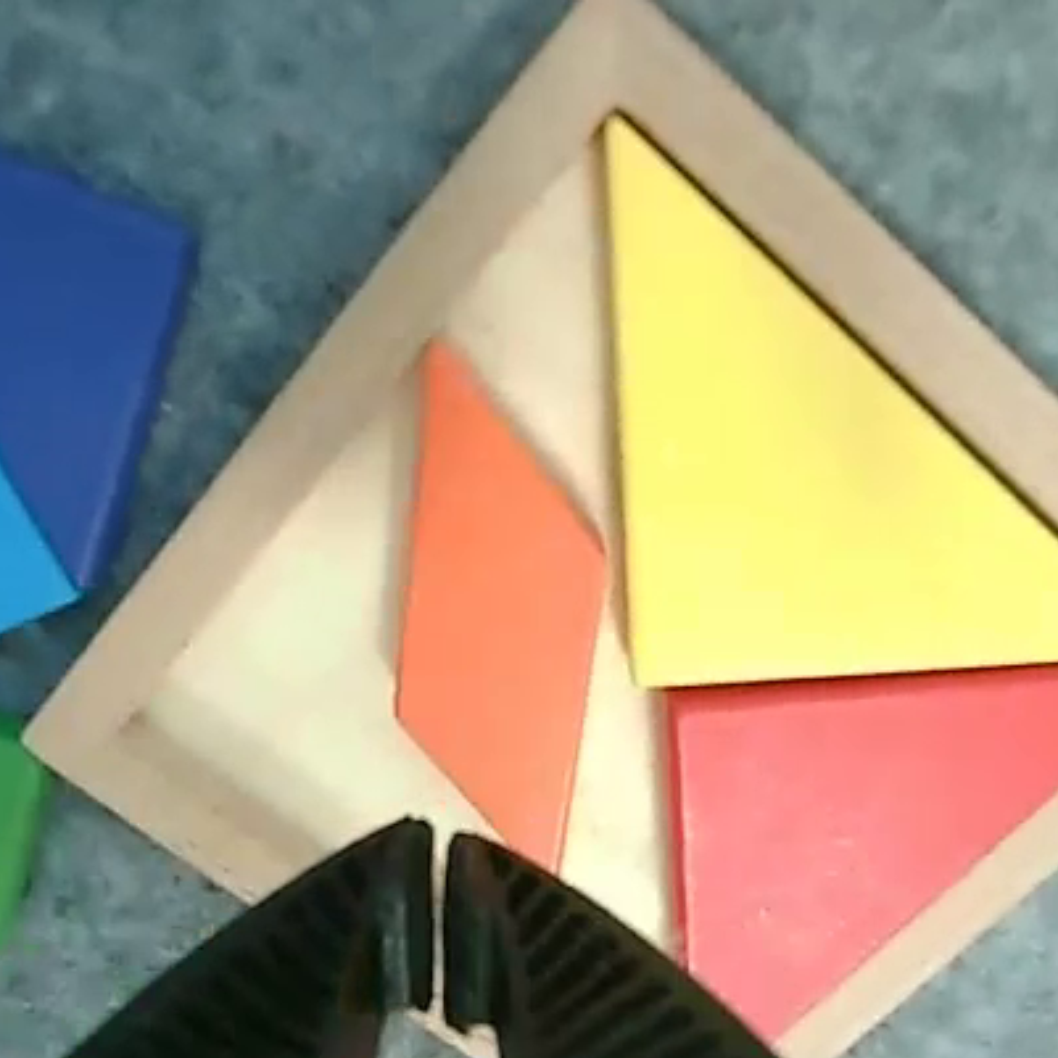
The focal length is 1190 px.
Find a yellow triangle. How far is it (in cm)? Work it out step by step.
Location: (813, 534)
Opposite edges: (631, 648), (892, 379)
Size in the image = √((892 - 631)² + (648 - 379)²) = 375 px
Physical size ≈ 4.5 cm
Depth = focal length × physical size / size in the image = 1190 × 4.5 / 375 = 14.3 cm
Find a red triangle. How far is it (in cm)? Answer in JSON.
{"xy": [837, 803], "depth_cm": 16.1}
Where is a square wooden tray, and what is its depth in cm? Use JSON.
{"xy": [228, 711], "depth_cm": 16.7}
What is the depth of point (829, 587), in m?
0.150
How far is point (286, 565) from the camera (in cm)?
15.9
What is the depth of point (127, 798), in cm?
16.6
